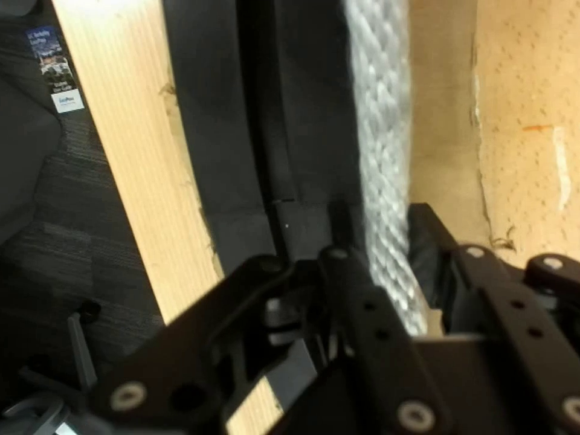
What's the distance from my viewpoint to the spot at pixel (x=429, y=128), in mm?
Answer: 214 millimeters.
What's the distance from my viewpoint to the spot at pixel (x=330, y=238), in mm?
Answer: 158 millimeters.
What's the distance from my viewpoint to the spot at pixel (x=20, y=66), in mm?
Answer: 1209 millimeters.
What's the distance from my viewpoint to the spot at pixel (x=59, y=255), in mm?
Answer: 1482 millimeters.
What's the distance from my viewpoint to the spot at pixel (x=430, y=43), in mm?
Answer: 199 millimeters.
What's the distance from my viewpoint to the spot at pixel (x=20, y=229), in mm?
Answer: 1394 millimeters.
